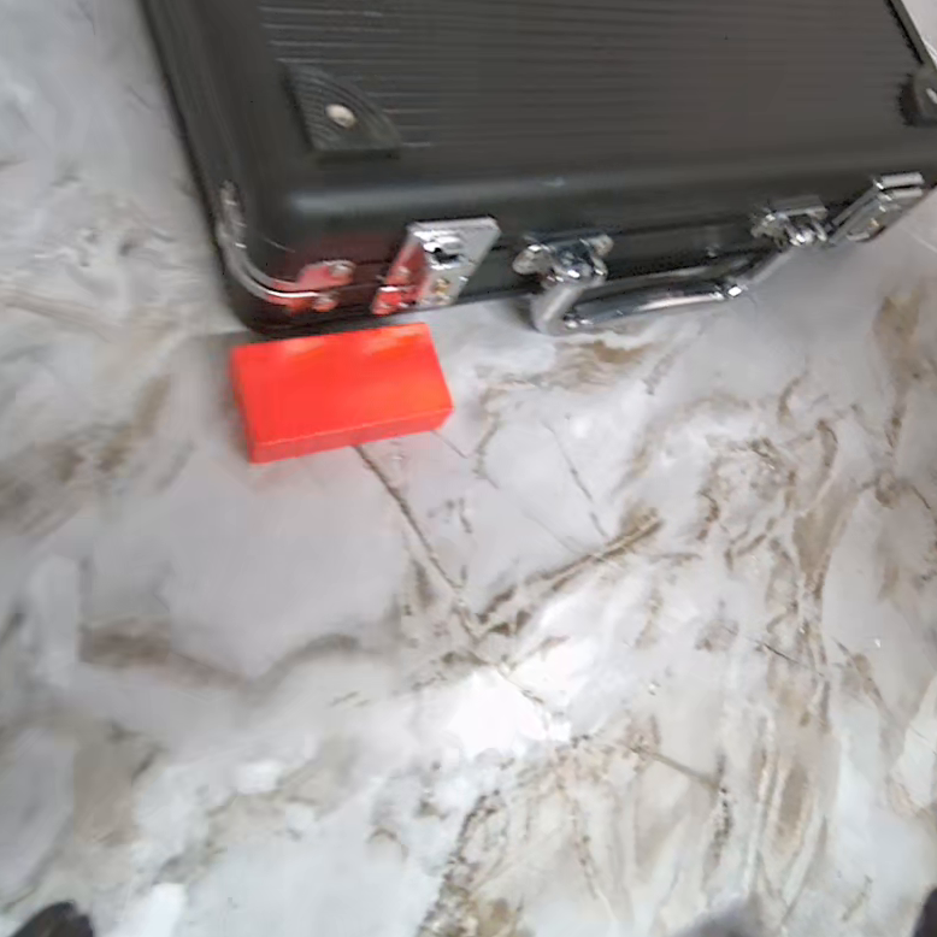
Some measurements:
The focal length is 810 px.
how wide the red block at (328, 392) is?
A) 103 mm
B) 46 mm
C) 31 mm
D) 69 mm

C)

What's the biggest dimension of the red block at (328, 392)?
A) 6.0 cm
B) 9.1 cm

A)

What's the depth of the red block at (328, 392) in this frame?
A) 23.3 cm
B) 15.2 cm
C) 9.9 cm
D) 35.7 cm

A)

